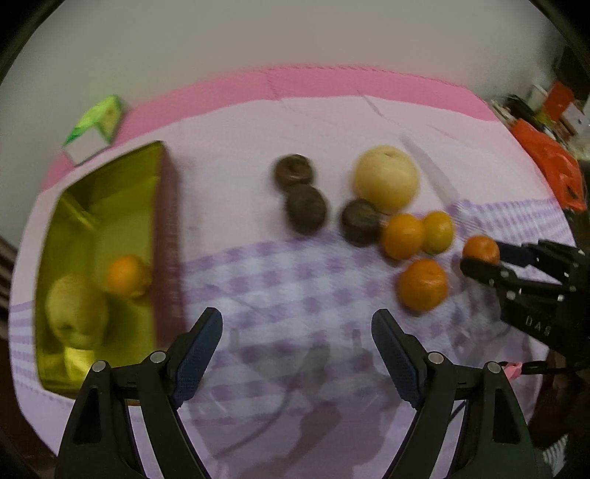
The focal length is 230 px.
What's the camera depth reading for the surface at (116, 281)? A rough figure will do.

I'd say 14cm.

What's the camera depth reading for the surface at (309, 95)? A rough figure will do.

I'd say 30cm.

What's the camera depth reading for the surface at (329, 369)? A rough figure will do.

I'd say 14cm.

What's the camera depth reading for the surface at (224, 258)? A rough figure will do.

I'd say 17cm.

